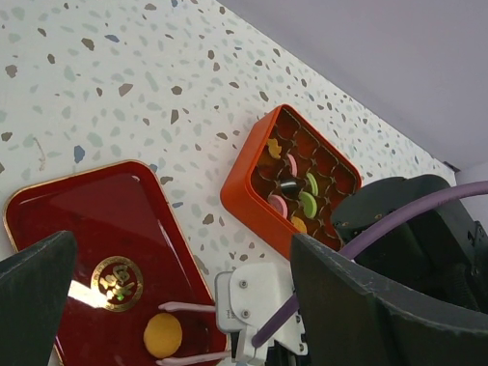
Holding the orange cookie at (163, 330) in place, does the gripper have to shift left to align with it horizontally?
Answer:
yes
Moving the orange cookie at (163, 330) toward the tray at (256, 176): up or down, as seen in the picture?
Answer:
up
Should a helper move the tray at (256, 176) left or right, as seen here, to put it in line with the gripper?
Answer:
left
